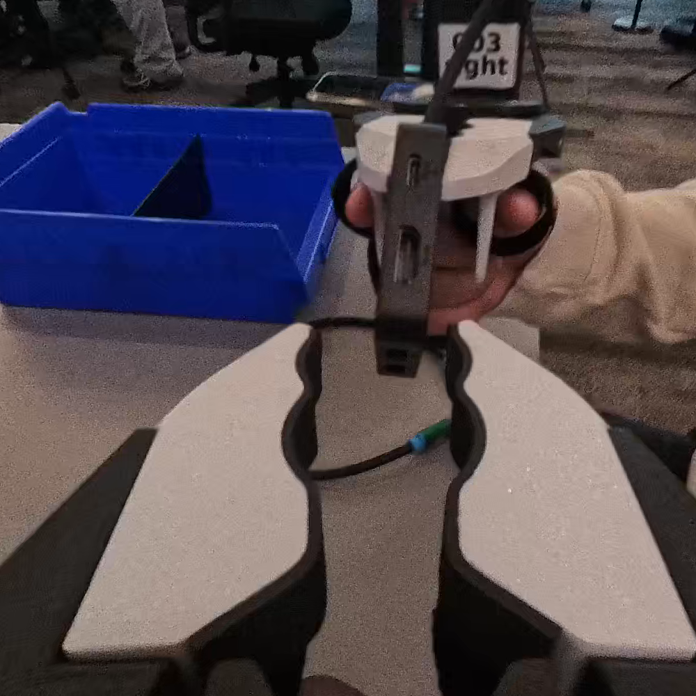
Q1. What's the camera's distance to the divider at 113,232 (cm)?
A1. 43.5 centimeters

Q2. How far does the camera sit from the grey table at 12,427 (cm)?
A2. 41.6 centimeters

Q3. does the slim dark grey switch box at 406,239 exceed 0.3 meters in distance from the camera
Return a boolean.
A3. False

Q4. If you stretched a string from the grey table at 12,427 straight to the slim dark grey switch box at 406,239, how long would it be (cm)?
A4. 37.7 centimeters

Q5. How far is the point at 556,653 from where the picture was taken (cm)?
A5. 5.9 centimeters

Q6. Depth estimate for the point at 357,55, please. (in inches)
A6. 122.2 inches

